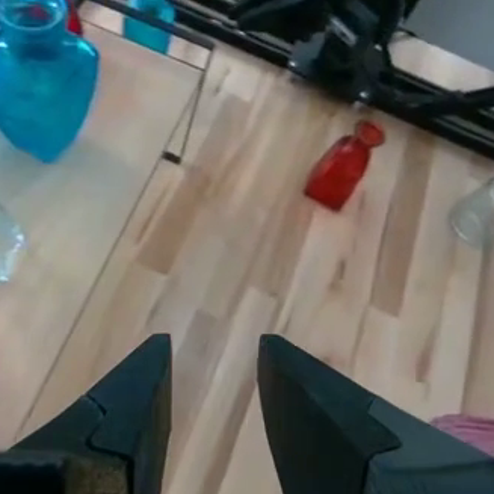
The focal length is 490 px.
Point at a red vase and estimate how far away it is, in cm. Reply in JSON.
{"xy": [340, 168], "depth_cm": 57.1}
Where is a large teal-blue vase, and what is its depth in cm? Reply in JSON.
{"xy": [33, 70], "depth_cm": 32.9}
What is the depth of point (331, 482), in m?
0.069
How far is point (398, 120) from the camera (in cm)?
70.2
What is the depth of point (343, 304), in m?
0.565
